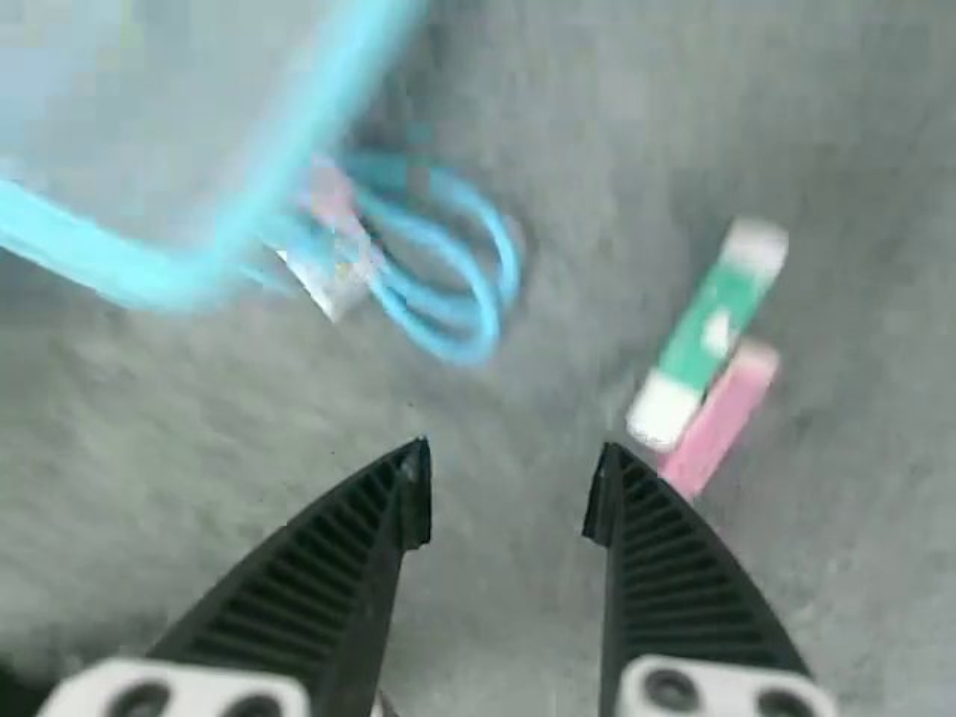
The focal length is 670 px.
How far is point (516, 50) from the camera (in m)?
0.225
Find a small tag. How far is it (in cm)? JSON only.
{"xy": [336, 269], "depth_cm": 23.6}
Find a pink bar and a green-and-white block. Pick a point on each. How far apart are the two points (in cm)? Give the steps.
Pink bar: at (720, 420), depth ≈ 24.1 cm
Green-and-white block: at (710, 336), depth ≈ 23.2 cm
Offset in the image plane ≈ 3.0 cm
Depth offset = 24.1 - 23.2 = 0.9 cm
Distance = sqrt(offset in the image plane^2 + depth offset^2) = sqrt(3.0^2 + 0.9^2) = 3.1 cm
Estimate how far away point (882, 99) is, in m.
0.234
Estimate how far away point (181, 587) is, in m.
0.263
